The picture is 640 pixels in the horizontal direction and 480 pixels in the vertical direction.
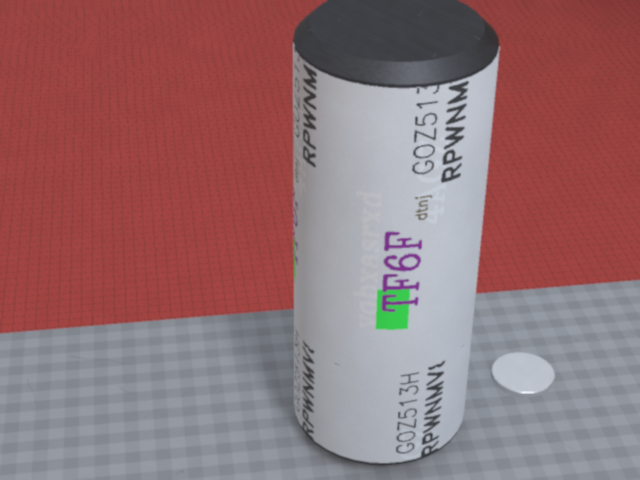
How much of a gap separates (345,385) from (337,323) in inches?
0.84

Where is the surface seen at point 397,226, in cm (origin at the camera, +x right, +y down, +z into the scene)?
(2.0, -0.3, 32.7)

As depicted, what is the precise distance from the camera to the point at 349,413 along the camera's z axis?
36.6 centimetres

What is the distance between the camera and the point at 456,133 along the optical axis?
1.038ft

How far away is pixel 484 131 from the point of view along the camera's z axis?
0.326 metres

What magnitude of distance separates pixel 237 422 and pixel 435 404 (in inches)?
2.61

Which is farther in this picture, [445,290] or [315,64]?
[445,290]

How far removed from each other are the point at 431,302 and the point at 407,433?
4.7 cm

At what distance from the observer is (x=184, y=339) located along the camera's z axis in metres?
0.429

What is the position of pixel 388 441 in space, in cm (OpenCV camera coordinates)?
(2.0, 5.9, 36.9)

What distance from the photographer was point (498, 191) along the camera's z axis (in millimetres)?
1732

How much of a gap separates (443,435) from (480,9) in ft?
6.336

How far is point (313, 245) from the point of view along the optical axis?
34.3cm

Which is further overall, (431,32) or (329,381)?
(329,381)

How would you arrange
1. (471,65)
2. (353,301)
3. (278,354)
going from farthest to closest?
(278,354), (353,301), (471,65)

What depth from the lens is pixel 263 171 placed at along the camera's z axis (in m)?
1.771

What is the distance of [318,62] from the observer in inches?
12.28

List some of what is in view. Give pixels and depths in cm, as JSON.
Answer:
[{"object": "coin", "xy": [523, 374], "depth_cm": 41.3}]
